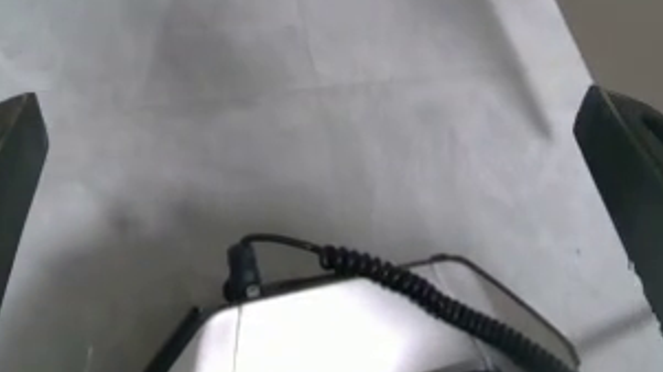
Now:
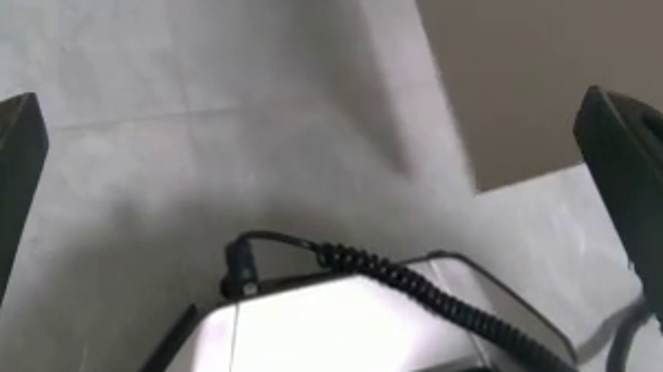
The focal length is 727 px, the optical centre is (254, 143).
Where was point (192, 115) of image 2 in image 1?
[322, 91]
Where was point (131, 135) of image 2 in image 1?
[267, 108]
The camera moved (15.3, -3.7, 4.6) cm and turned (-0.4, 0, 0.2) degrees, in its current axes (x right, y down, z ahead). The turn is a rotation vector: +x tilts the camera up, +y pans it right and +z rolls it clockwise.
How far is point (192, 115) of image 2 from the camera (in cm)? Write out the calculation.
Same point in image 1: (322, 91)
Lens distortion: small
Corrected for the turn = (322, 91) rotated by (0.4, 0, -0.2) degrees = (322, 86)
Shift in x = 322 − 192 = 130 px
Pixels from centre = 322 − 254 = 68 px
Depth = (focal length × move right − pixels from centre × move ahead) / shift = (727 × 15.3 − 68 × 4.6) / 130 = (11123.1 − 312.8) / 130 = 10810.3 / 130 = 83.2 cm
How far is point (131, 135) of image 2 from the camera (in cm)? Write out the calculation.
Same point in image 1: (267, 108)
Lens distortion: small
Corrected for the turn = (267, 108) rotated by (0.4, 0, -0.2) degrees = (267, 103)
Shift in x = 267 − 131 = 136 px
Pixels from centre = 267 − 254 = 13 px
Depth = (focal length × move right − pixels from centre × move ahead) / shift = (727 × 15.3 − 13 × 4.6) / 136 = (11123.1 − 59.8) / 136 = 11063.3 / 136 = 81.3 cm
